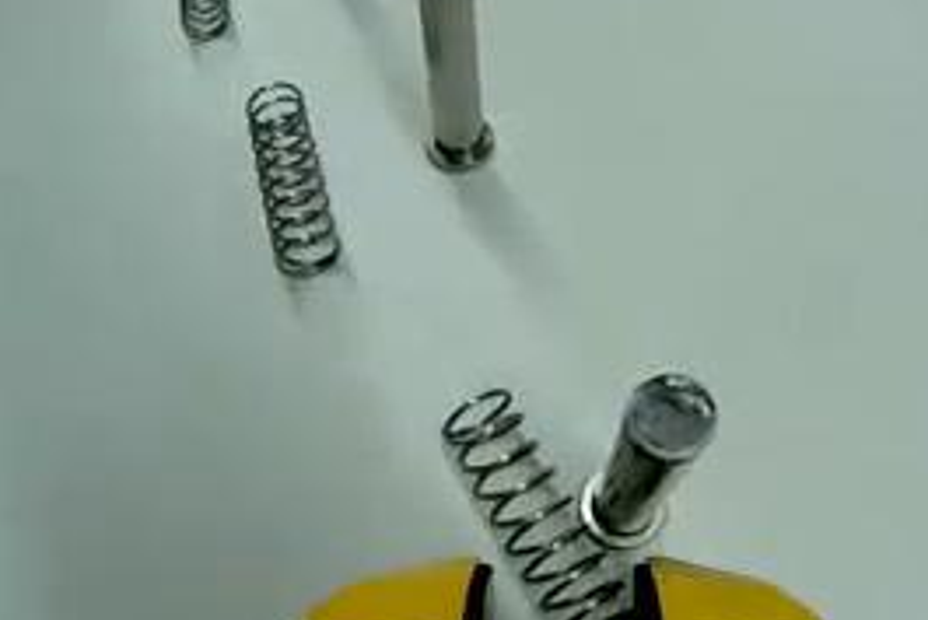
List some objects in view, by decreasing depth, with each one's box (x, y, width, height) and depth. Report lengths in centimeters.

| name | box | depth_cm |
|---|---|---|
| metal spring | [245, 81, 98, 196] | 17.1 |
| metal pin | [578, 375, 140, 175] | 8.7 |

